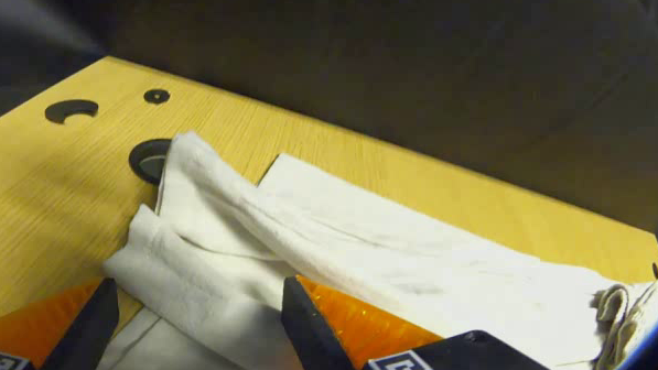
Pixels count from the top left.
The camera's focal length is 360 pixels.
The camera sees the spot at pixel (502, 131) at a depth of 31 cm.
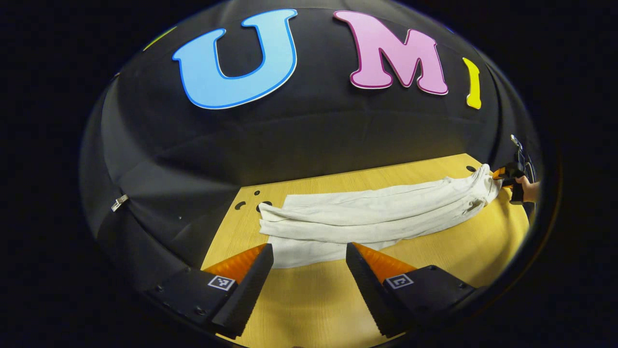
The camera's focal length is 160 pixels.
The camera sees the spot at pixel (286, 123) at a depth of 36 cm.
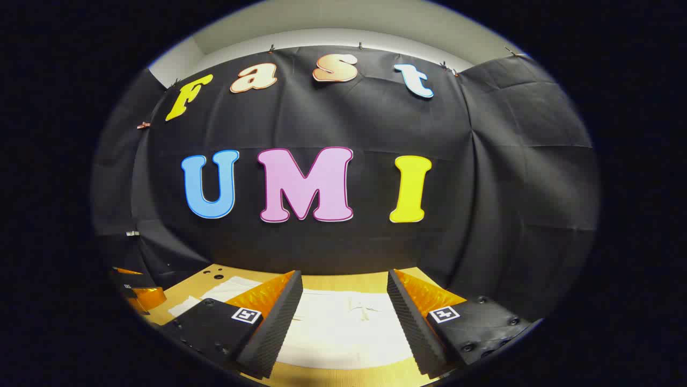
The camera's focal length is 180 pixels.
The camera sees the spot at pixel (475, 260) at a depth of 69 cm.
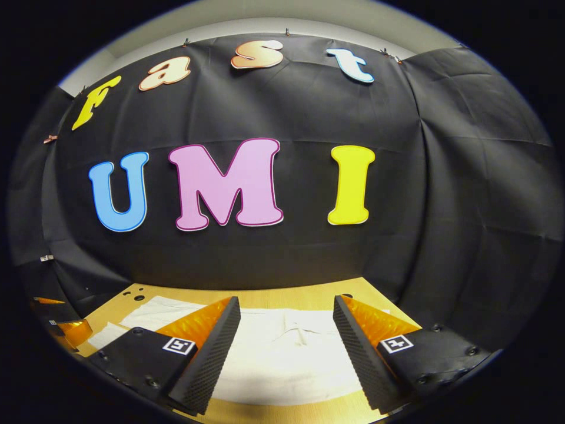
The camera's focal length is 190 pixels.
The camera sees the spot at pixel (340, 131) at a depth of 57 cm.
